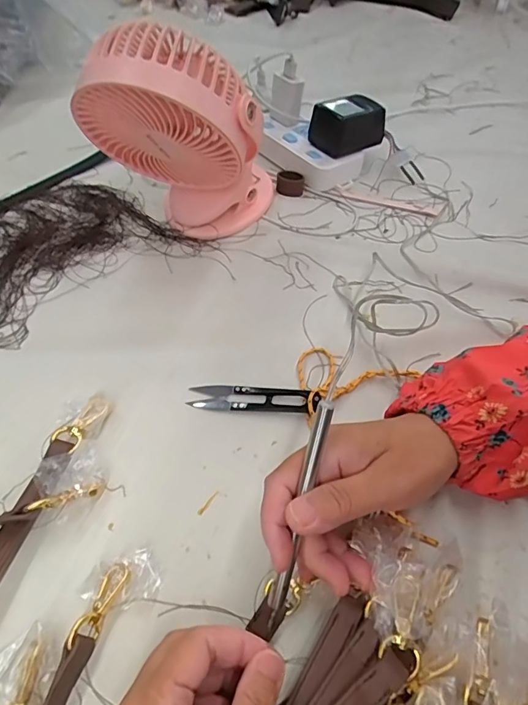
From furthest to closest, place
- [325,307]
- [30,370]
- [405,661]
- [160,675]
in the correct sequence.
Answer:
[325,307], [30,370], [405,661], [160,675]

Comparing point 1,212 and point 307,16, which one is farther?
point 307,16

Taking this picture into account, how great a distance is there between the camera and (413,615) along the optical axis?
0.245 m

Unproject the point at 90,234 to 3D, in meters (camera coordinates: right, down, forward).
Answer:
(-0.174, -0.118, 0.462)

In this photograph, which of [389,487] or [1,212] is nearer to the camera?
[389,487]

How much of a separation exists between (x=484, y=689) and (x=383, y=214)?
402 millimetres

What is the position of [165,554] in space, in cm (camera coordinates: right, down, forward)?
(-6.4, 13.2, 30.1)

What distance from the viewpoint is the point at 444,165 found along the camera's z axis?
1.775 feet

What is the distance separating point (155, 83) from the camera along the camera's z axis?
308 mm

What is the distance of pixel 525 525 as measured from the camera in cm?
31.0

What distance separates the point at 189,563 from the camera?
0.976 feet

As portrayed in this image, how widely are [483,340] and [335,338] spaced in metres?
0.127

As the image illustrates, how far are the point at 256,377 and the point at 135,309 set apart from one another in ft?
0.425

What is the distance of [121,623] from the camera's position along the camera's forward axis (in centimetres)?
27.7

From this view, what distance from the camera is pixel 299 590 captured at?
28.1cm

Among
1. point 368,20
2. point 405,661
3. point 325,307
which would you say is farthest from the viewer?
point 368,20

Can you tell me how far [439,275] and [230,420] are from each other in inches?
9.48

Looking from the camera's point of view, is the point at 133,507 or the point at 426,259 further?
the point at 426,259

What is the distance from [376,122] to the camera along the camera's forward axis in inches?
19.17

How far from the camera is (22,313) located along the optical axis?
1.351 ft

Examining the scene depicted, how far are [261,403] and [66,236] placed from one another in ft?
0.875

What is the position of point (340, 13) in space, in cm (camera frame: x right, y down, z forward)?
(13.1, -58.0, 78.9)

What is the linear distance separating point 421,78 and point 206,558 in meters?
0.692
